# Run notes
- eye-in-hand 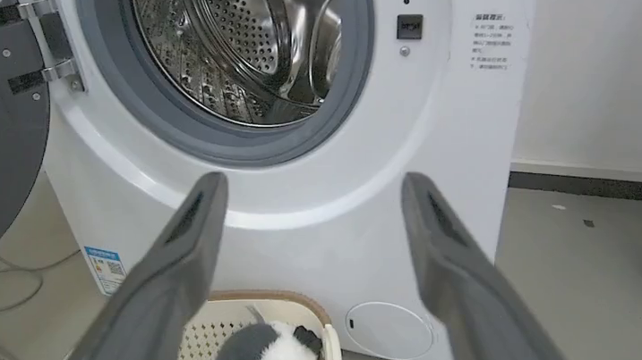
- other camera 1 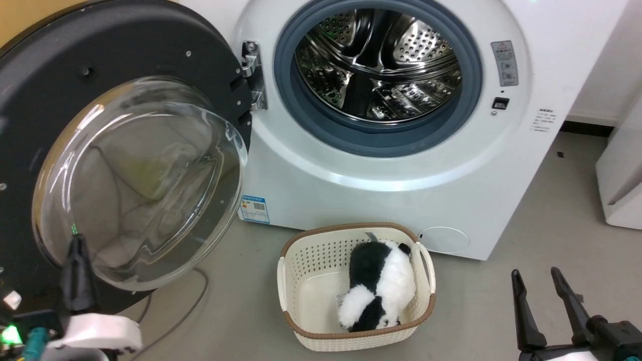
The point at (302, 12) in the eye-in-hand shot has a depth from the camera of 78.8 centimetres.
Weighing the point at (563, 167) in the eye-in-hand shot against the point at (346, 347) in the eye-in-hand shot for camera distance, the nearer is the point at (346, 347) in the eye-in-hand shot.
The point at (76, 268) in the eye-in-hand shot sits 87.0 centimetres from the camera.
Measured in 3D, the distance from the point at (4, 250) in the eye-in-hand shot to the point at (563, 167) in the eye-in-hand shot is 121.2 centimetres.
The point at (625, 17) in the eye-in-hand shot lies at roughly 75.7 centimetres from the camera.
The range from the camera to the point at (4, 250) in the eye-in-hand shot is 94.1 centimetres.
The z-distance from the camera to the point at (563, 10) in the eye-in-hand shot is 78.1 centimetres.
